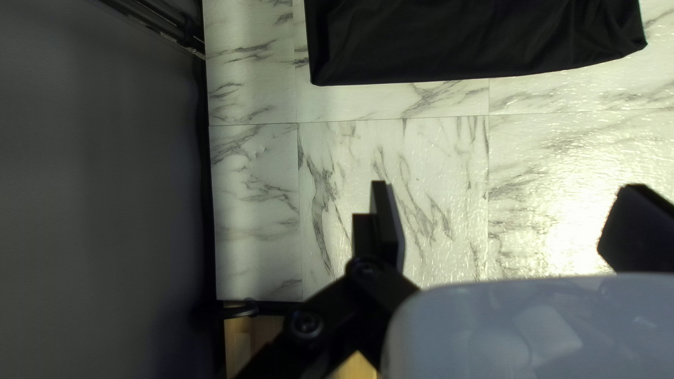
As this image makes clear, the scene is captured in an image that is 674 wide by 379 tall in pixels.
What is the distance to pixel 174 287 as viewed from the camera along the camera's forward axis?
0.608 meters

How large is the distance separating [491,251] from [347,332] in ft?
1.869

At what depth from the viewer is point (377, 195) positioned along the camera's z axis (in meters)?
0.129

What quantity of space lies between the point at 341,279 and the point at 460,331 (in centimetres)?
4.2

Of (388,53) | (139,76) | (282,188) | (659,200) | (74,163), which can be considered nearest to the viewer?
(659,200)

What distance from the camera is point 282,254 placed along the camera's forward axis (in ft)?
2.164

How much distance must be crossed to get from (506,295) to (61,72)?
0.492 m

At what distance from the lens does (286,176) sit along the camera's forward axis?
64.7 centimetres

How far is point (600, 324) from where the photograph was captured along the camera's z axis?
0.222ft

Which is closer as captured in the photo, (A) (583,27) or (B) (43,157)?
(B) (43,157)

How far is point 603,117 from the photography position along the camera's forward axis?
56.8 cm

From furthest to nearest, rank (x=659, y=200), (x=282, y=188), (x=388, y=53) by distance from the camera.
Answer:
(x=282, y=188)
(x=388, y=53)
(x=659, y=200)

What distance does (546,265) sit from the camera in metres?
0.599

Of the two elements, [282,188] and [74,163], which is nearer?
[74,163]

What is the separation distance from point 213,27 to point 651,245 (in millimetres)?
678

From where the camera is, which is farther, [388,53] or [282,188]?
[282,188]

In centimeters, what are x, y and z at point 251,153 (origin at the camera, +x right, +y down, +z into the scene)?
(-14.9, -7.7, 65.2)

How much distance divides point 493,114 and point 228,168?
444mm

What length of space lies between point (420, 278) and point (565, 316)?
57.9 cm

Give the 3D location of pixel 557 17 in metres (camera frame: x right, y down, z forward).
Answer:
(0.322, -0.267, 0.557)

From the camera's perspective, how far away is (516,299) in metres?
0.073

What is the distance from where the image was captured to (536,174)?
58.9 cm

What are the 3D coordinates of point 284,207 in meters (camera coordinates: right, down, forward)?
(-0.093, 0.015, 0.652)
